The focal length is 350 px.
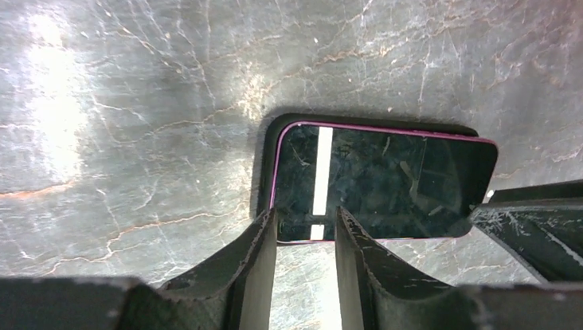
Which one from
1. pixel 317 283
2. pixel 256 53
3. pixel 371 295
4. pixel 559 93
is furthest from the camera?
pixel 559 93

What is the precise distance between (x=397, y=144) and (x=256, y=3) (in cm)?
10.9

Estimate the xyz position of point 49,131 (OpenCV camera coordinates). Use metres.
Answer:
(-0.100, -0.014, 0.146)

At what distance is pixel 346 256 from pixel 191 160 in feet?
0.337

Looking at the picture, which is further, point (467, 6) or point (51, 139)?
point (467, 6)

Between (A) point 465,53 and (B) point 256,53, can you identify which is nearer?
(B) point 256,53

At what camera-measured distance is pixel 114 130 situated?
6.10 inches

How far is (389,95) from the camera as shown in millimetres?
200

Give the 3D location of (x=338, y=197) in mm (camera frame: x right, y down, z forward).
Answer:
(28, 19, 201)

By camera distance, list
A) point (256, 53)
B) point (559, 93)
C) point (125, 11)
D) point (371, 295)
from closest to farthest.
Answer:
point (371, 295)
point (125, 11)
point (256, 53)
point (559, 93)

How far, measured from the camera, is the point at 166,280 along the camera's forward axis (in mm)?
193

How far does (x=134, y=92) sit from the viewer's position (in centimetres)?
15.2

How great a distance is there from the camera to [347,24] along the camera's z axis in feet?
0.575

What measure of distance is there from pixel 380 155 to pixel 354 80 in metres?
0.046

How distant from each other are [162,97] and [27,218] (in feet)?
0.260

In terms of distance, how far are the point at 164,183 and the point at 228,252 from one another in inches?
3.52

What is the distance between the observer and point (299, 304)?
0.779 ft

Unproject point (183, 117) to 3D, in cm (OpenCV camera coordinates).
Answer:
(-5.0, -2.2, 16.3)

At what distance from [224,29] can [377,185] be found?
4.79 inches

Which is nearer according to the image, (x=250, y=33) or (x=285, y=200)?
(x=250, y=33)

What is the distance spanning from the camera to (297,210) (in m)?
0.194

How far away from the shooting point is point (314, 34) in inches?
6.75

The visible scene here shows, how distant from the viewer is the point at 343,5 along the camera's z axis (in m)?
0.171
